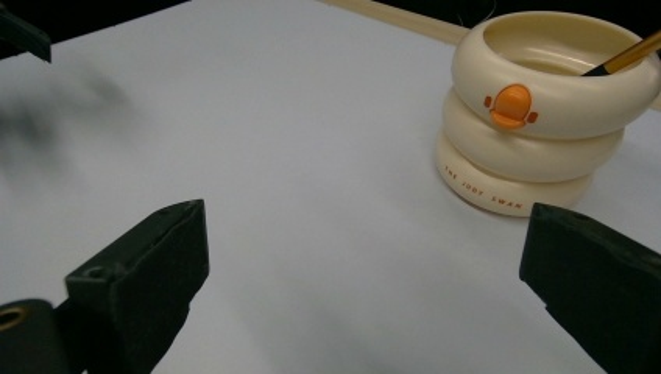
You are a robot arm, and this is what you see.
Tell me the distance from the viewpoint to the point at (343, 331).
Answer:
18.2 cm
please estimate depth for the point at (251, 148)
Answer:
29.0 cm
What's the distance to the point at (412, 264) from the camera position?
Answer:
20.6 cm
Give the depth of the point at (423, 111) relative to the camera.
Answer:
30.8 cm
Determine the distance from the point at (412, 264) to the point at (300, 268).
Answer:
6.9 cm
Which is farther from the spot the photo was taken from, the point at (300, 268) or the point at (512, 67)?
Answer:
the point at (300, 268)
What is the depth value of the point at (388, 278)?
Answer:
20.1 cm
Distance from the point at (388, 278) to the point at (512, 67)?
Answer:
13.1 cm
